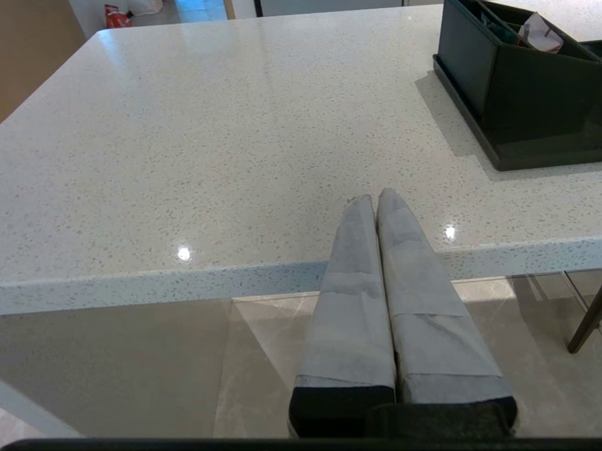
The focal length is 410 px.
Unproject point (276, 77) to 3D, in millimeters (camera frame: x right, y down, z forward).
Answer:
(-32, -202, 564)

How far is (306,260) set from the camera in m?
0.313

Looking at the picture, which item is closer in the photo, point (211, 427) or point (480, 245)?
point (480, 245)

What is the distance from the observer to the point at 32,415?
0.522m

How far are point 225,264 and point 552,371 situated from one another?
1.131m

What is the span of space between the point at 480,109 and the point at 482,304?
1.002 m

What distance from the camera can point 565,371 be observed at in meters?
1.062

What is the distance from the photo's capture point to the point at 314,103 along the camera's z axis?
0.499 metres

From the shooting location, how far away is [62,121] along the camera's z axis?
525mm

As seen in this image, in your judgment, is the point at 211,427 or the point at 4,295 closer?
the point at 4,295

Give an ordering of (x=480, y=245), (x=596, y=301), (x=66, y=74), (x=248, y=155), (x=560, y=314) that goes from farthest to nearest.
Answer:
(x=560, y=314), (x=596, y=301), (x=66, y=74), (x=248, y=155), (x=480, y=245)

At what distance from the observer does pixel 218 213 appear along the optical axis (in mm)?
366

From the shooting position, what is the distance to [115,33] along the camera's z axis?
0.760 metres

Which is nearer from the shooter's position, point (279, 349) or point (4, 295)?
point (4, 295)

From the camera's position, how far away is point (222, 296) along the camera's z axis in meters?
0.342

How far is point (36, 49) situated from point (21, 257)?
249.1cm

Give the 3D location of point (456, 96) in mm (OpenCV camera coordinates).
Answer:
(178, -148, 454)

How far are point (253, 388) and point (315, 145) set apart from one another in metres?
0.939

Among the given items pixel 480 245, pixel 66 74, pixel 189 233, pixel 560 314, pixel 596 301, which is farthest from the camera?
pixel 560 314

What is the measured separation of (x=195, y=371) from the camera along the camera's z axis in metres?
1.001

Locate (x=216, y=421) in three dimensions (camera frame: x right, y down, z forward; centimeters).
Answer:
(-22.8, 53.7, 112.9)

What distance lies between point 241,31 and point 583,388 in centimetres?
120.2

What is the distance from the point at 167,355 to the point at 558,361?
3.380ft
